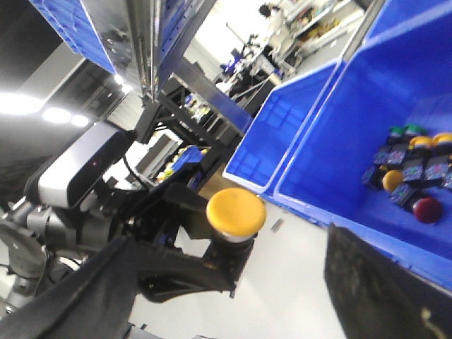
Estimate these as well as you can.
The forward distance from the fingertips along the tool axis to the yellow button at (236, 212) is 0.10 m.
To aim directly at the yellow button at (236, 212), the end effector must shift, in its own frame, down.
